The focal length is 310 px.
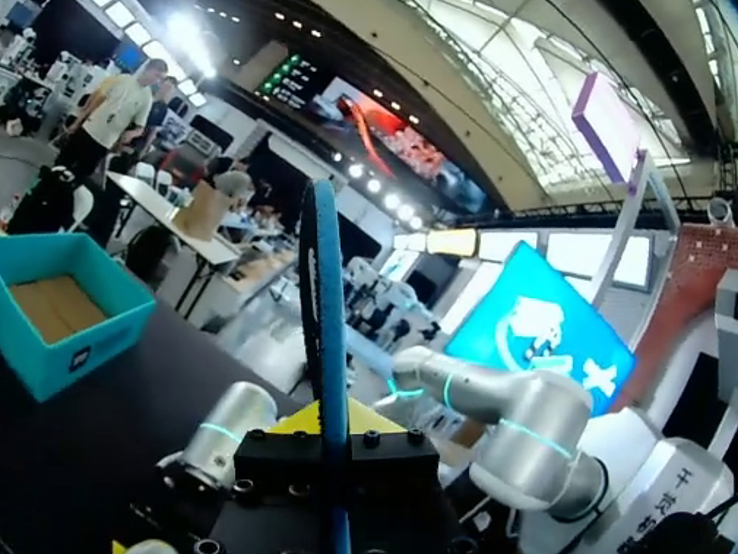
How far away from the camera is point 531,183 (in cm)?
594.4

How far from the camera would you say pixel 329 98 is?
6.368m

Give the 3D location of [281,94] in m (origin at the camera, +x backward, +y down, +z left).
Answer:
(-6.149, -4.319, 1.953)

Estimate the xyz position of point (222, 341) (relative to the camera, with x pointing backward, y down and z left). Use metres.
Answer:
(-2.546, 0.587, 1.319)

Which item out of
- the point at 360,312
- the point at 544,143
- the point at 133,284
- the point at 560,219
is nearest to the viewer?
the point at 133,284

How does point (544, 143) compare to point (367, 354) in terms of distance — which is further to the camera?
point (544, 143)

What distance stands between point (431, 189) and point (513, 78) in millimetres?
3121

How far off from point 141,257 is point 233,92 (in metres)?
5.849

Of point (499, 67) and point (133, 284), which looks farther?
point (499, 67)

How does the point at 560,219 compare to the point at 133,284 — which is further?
the point at 560,219

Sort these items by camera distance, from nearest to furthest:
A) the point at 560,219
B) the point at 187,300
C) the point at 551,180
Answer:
the point at 187,300, the point at 560,219, the point at 551,180

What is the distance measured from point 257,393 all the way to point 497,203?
7.066 m

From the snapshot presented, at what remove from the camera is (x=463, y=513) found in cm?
145.0

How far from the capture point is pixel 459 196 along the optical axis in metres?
6.624

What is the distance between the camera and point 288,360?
3.127 metres

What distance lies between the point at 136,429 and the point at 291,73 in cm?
776.7

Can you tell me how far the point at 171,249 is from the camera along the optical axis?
7.913 ft

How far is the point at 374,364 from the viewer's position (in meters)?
2.437

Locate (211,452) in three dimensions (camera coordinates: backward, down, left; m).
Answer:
(-0.338, 0.246, 0.214)

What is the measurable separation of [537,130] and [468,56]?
6.515 ft

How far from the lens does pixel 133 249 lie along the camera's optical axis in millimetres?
2078

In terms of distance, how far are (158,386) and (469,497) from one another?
185.2cm

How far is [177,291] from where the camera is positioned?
7.431 ft
